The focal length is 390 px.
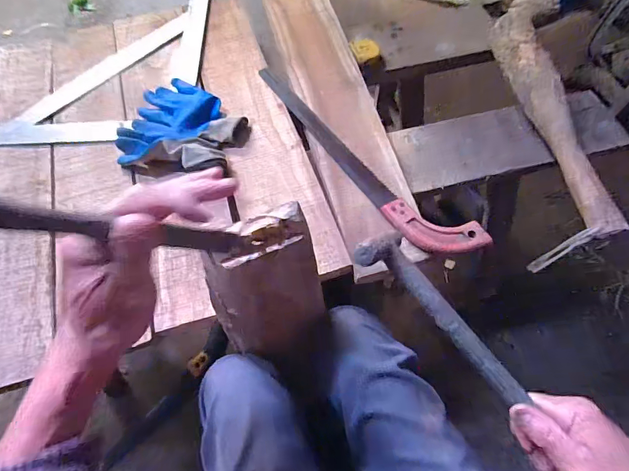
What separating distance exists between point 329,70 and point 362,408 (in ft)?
1.89

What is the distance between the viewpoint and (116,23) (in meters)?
0.79

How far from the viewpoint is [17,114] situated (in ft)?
2.24

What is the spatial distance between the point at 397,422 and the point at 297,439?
127mm

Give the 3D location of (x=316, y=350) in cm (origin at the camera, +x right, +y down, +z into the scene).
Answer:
(0.3, 15.2, 51.1)

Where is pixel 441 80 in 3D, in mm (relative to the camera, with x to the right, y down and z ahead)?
(275, -337, 848)

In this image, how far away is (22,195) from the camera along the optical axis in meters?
0.60

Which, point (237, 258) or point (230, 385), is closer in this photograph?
point (237, 258)

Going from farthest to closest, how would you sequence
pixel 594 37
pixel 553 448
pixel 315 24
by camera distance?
1. pixel 594 37
2. pixel 315 24
3. pixel 553 448

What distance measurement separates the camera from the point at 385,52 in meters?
0.80

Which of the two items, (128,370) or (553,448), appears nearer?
(553,448)

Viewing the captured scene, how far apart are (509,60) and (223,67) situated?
532 millimetres

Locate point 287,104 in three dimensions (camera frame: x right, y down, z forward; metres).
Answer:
(-0.048, -0.232, 0.685)

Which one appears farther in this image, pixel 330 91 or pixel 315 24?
pixel 315 24

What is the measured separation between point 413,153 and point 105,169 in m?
0.53

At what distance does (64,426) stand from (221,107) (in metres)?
0.56

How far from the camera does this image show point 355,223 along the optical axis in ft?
1.89

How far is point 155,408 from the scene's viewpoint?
935 millimetres

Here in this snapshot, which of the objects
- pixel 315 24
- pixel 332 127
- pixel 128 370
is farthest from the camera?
pixel 128 370

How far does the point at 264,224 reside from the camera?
386mm

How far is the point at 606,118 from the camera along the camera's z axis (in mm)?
1208

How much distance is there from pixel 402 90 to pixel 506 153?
330mm

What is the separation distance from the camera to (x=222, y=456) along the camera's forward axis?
1.528 feet
